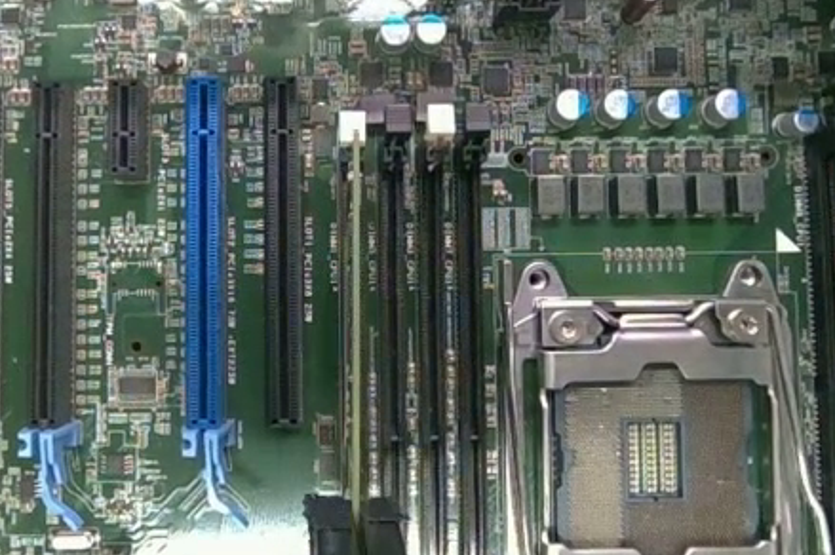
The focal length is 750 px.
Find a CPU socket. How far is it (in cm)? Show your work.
Position in the image: (676, 506)
Endpoints: (516, 459), (805, 459)
Span in the image = 805 - 516 = 289 px
Physical span: about 7.5 cm
Distance = focal length * physical span / span in the image = 750 * 7.5 / 289 = 19.5 cm
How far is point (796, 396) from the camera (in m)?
0.19
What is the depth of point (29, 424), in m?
0.19
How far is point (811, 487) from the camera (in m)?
0.19
